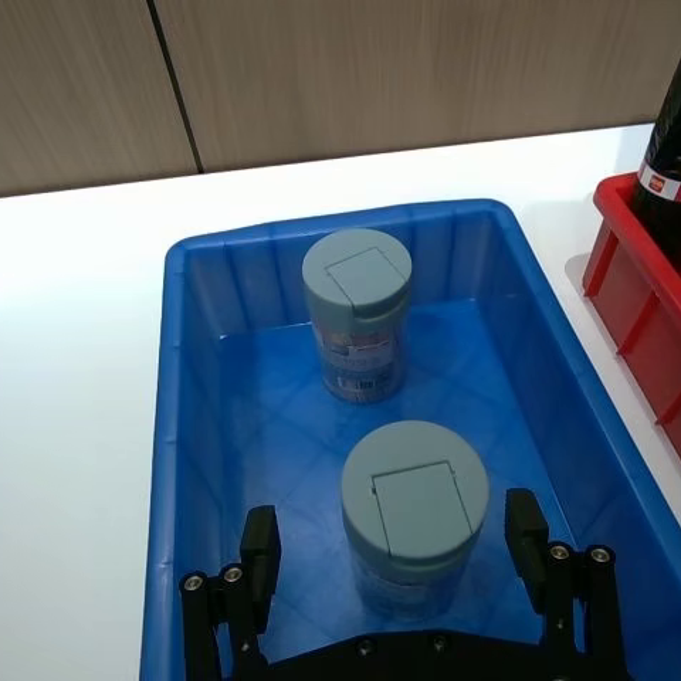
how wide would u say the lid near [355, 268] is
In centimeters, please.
Roughly 4.6 centimeters.

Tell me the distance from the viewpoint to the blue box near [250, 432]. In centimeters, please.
Roughly 28.1 centimeters.

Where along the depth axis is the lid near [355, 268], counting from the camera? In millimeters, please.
Roughly 239 millimeters.

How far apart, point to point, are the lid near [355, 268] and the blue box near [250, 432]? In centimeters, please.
Roughly 10.3 centimeters.

